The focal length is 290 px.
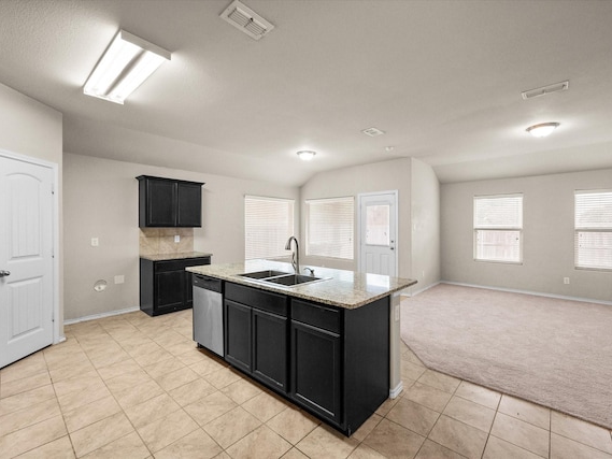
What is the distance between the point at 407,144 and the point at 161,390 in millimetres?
4416

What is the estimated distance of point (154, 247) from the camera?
5090mm

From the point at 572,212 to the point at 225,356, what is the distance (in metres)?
6.41

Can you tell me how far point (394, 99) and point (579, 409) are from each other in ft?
10.0

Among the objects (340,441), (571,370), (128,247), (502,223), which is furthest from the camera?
(502,223)

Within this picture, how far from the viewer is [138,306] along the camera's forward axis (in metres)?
4.91

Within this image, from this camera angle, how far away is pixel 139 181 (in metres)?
4.88

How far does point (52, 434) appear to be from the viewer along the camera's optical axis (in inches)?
79.6

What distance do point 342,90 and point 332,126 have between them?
99 cm

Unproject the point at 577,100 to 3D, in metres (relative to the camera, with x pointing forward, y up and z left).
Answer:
(2.86, 1.33, -2.79)

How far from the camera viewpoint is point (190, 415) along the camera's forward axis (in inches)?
86.0

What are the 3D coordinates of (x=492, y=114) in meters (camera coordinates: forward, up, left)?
(3.28, 1.34, -2.17)

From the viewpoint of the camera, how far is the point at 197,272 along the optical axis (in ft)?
10.5

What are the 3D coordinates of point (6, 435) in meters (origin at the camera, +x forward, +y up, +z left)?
(2.02, -1.36, 1.96)

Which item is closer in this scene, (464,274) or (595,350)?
(595,350)

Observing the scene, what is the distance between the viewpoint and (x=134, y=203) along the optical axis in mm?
4877

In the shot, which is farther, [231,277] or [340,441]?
[231,277]

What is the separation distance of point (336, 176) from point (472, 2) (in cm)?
496

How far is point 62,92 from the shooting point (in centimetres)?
296

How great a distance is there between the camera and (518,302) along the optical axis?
503 centimetres

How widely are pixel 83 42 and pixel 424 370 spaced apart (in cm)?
388

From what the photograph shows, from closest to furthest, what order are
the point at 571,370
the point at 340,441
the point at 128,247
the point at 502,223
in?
the point at 340,441, the point at 571,370, the point at 128,247, the point at 502,223

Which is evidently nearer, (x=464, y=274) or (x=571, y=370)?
(x=571, y=370)
